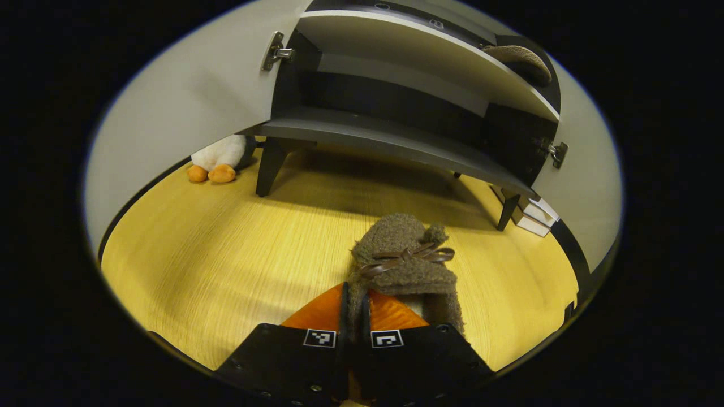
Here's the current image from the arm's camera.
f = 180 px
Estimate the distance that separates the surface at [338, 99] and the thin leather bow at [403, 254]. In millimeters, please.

approx 418 millimeters

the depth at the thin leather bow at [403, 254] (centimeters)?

The camera is 13.1 centimeters from the thin leather bow at [403, 254].

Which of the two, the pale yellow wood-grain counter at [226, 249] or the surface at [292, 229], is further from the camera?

The surface at [292, 229] is further away.

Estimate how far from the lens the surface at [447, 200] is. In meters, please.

0.356 meters, roughly.

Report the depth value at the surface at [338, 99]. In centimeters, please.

Somewhere near 36.5 centimeters.

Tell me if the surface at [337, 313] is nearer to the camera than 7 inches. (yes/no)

yes

